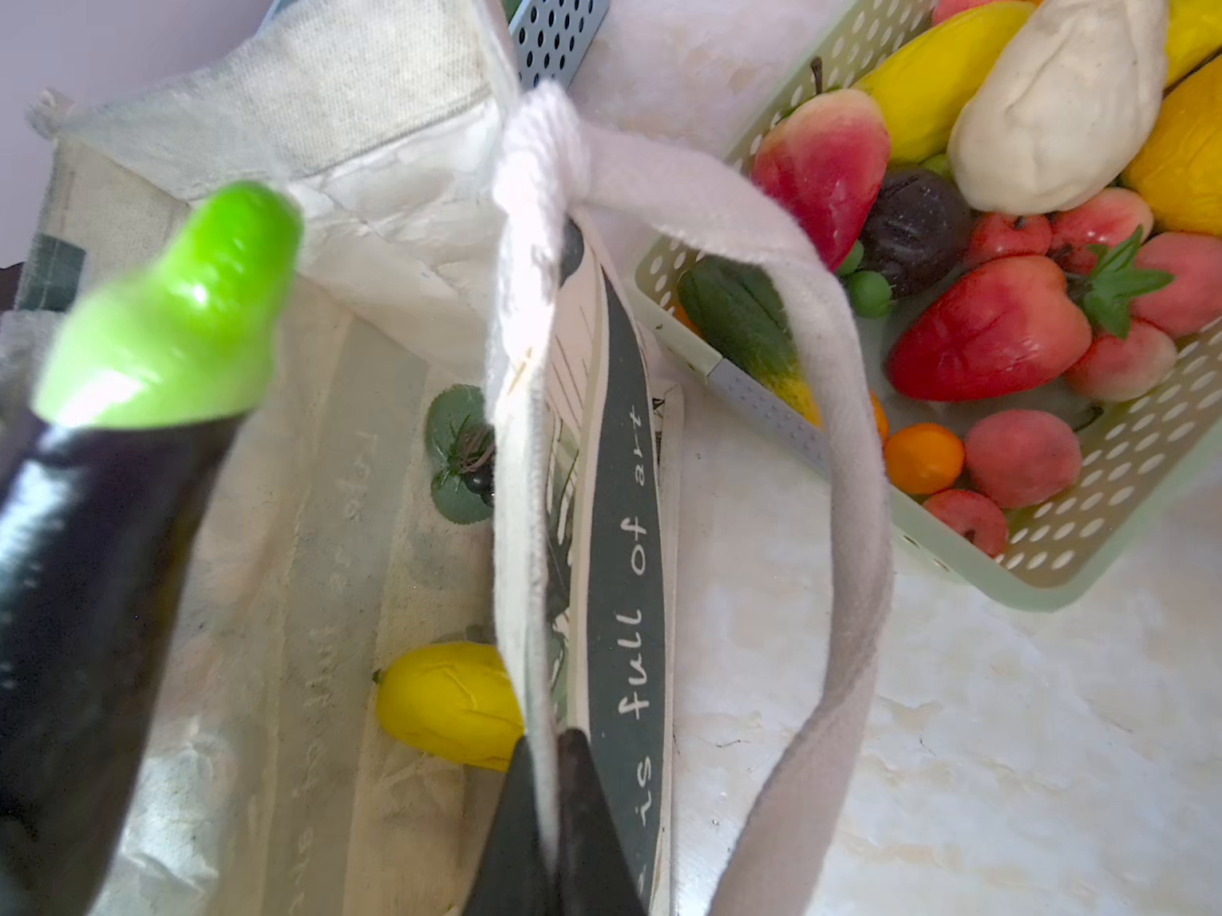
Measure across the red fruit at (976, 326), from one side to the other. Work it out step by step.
Actual span ≈ 5.2 cm
Edge pixels: (955, 284), (1010, 393)
Span in pixels = √((1010 − 955)² + (393 − 284)²) = 122 px
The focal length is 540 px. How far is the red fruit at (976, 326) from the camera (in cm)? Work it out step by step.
Distance from the camera = focal length × actual span ÷ span in pixels = 540 × 5.2 ÷ 122 = 23.0 cm
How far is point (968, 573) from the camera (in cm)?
19.2
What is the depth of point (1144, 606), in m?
0.238
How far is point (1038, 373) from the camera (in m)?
0.234
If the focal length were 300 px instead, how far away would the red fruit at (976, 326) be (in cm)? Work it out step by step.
Distance from the camera = focal length × actual span ÷ span in pixels = 300 × 5.2 ÷ 122 = 12.8 cm
